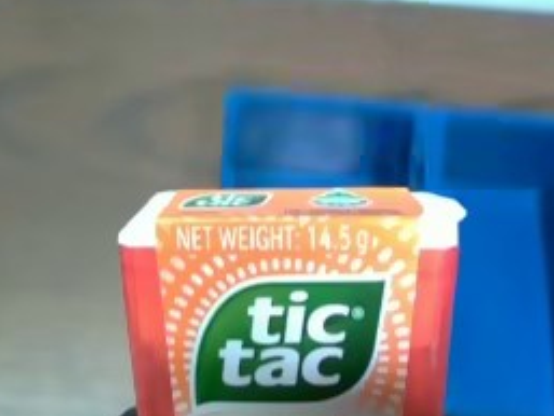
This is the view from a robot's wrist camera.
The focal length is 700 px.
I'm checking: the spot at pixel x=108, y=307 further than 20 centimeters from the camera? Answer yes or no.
Yes
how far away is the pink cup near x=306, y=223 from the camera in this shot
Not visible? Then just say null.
null
